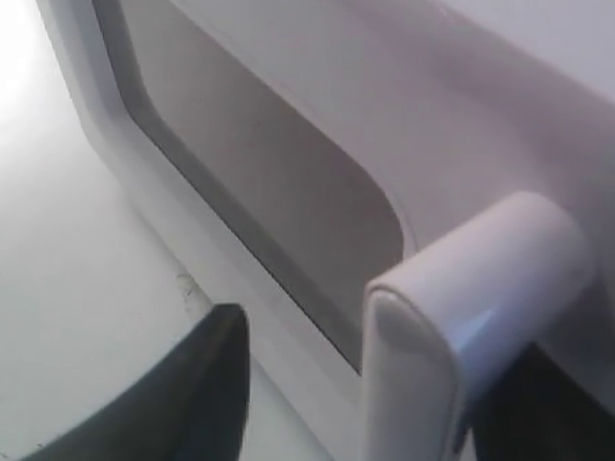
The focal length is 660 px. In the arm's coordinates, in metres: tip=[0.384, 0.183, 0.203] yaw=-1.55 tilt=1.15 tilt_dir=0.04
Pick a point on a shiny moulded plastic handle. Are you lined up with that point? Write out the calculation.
Shiny moulded plastic handle: at (473, 292)
Where the gripper would land, going straight down: below the image
Offset right in the image: about 0.013 m
Offset up in the image: about -0.009 m (measured in the arm's xy plane; from this camera angle, the point appears above the landing spot)
Image right, in the arm's axes = (cos(yaw), sin(yaw)) = (cos(-1.55), sin(-1.55)) = (0.021, -1.000)
Image up, in the arm's axes = (-sin(yaw), cos(yaw)) = (1.000, 0.021)
Move = offset right * image right + offset up * image up = 0.013 * (0.021, -1.000) + (-0.009) * (1.000, 0.021) = (-0.009, -0.013) m
New position = tip + move = (0.384, 0.183) + (-0.009, -0.013) = (0.375, 0.170) m
Length of the move = sqrt((-0.009)^2 + (-0.013)^2) = 0.016 m
Lined up (within 0.02 m)? 0.016 < 0.02, so yes
